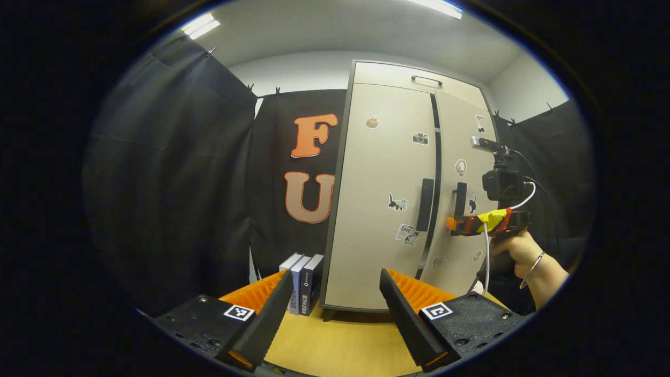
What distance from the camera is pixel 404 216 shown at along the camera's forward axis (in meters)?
0.421

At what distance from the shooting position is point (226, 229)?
33.83 inches

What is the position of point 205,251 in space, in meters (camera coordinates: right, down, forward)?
(-0.708, 0.389, 0.679)

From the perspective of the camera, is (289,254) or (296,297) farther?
(289,254)

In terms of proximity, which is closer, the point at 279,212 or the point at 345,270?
the point at 345,270

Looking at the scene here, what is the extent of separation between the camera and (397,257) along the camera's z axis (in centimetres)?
42.0

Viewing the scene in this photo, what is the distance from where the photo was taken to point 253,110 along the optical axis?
1053 millimetres

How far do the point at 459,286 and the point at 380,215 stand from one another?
1.373 ft

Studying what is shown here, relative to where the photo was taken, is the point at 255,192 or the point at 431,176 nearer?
the point at 431,176

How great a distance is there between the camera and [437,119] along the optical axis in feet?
1.379

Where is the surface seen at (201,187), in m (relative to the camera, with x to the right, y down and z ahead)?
(-0.682, -0.005, 0.683)

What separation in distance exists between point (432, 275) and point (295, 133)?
3.621ft

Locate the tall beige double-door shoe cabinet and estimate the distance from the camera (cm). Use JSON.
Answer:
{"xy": [391, 198], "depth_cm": 42.8}

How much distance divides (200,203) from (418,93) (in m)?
1.084

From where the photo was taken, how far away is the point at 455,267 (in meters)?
0.374

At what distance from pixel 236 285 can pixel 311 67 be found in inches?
81.74

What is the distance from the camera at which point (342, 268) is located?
0.441 metres

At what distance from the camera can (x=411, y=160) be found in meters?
0.426

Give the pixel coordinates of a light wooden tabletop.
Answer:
(343, 348)
